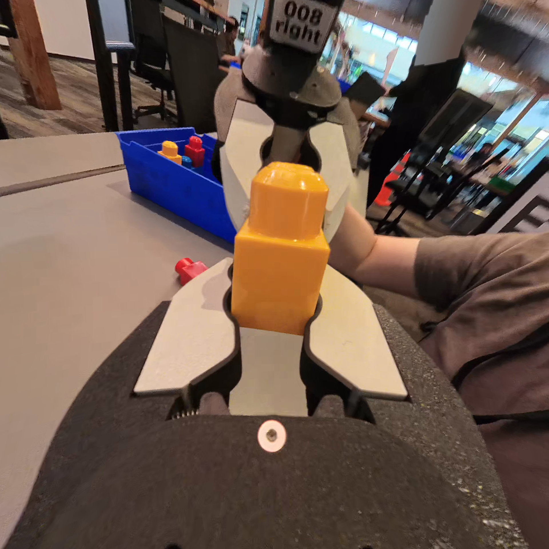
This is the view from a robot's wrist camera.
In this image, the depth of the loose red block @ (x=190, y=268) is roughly thirty-one centimetres.
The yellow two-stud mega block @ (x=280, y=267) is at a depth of eight centimetres.
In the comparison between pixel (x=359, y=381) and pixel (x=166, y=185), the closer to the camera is pixel (x=359, y=381).
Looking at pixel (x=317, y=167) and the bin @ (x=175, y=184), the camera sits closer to pixel (x=317, y=167).
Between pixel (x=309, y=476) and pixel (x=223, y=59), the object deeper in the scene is pixel (x=223, y=59).
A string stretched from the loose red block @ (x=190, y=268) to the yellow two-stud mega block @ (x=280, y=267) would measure twenty-six centimetres.
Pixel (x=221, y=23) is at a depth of two hundred twenty-nine centimetres.
